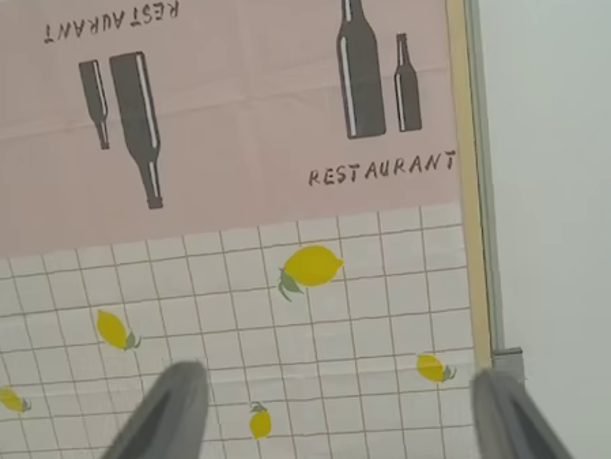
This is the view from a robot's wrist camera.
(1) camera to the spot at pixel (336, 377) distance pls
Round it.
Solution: 33 inches
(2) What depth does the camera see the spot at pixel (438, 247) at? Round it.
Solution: 32 inches
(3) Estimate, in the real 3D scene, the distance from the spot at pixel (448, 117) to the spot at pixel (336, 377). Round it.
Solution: 14 inches
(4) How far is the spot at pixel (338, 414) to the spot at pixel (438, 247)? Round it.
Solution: 10 inches
